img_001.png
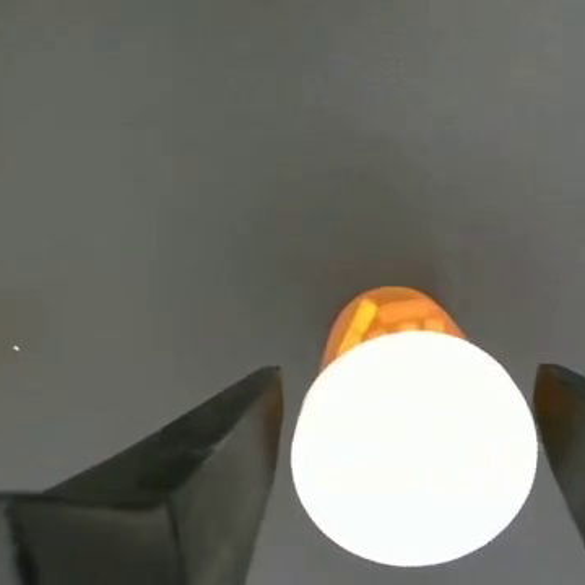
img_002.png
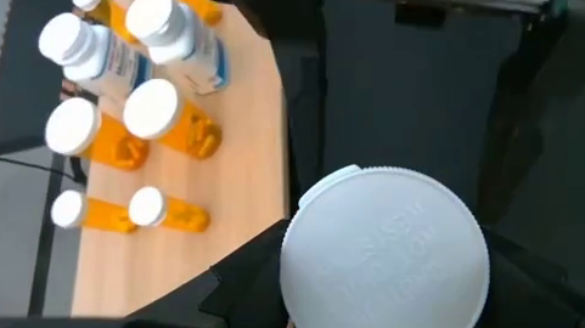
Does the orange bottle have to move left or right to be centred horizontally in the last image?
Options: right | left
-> right
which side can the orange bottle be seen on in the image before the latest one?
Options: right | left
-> right
